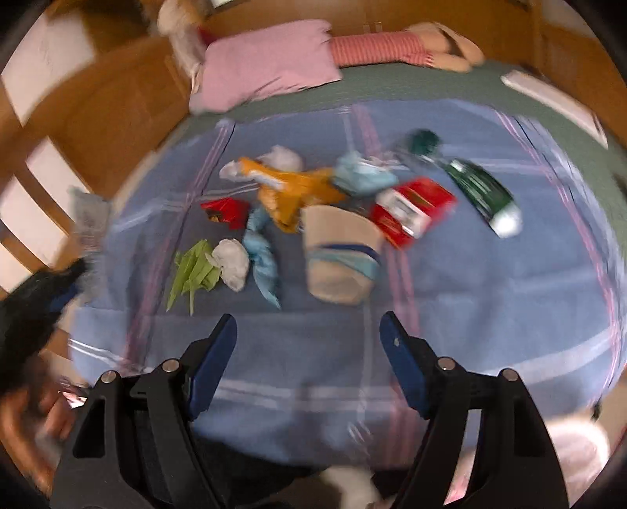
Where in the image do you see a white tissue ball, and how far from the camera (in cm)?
(232, 264), 26.2 cm

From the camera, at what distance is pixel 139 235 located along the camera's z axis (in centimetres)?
40.2

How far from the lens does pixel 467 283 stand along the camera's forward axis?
8.38 inches

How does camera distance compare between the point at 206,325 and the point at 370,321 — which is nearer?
the point at 370,321

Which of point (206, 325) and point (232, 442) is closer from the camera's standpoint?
point (232, 442)

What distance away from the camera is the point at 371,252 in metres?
0.239

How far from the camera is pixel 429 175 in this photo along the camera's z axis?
0.309 meters

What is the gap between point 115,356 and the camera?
25.8cm

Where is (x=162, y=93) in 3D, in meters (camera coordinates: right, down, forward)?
(-0.580, -0.631, 0.652)

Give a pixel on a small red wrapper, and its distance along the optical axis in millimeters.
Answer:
(225, 209), 315 millimeters

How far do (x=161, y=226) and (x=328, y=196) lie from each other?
33.4 cm

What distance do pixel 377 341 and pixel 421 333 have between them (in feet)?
0.142

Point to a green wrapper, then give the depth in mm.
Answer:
(194,269), 269 mm

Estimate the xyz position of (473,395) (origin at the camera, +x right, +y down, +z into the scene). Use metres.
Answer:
(0.052, 0.045, 0.054)

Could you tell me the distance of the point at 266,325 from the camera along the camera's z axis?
0.243 m

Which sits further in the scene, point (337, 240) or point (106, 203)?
point (106, 203)

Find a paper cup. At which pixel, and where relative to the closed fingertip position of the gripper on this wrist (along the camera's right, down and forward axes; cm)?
[341, 255], offset (2.8, -3.6, 9.6)

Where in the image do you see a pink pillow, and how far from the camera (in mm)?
(266, 74), 631 mm

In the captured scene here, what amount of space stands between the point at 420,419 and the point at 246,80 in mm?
940

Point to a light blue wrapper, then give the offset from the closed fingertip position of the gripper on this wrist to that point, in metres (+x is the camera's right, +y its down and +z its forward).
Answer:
(262,258), offset (-0.055, -0.032, 0.140)

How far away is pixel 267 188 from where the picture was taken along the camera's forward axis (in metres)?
0.278

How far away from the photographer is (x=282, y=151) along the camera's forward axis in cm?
32.7

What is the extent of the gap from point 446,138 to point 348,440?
47.2 centimetres
